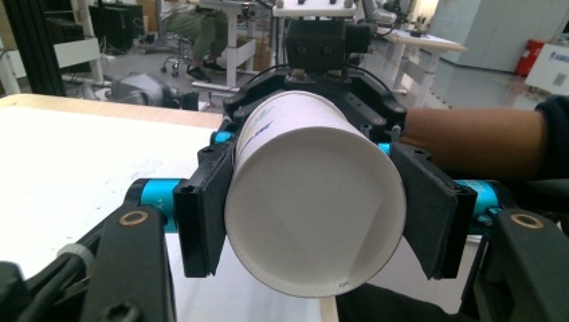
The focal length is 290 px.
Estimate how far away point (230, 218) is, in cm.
8.7
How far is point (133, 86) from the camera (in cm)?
181.1
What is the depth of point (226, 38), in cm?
290.3
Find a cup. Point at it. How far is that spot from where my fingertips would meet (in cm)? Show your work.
Where the fingertips would meet: at (309, 180), depth ≈ 11.4 cm
Cup: at (316, 201), depth ≈ 8.8 cm
Forward = object depth − fingertip depth = 8.8 − 11.4 = -2.6 cm
Right of the fingertips ≈ 0.0 cm
Down from the fingertips ≈ 0.5 cm
Distance = √(forward² + right² + down²) = √((-2.6)² + 0.0² + 0.5²) = 2.6 cm
